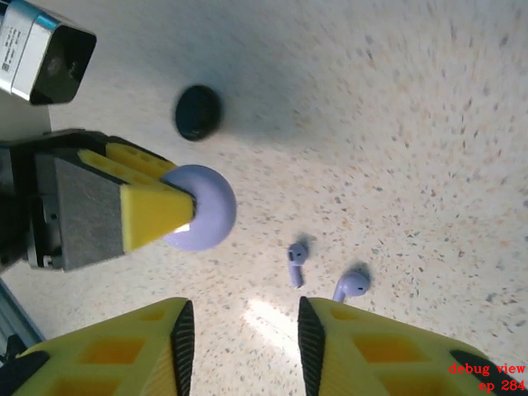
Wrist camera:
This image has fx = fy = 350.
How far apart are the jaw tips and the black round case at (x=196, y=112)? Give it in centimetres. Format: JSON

{"result_cm": 22.9}

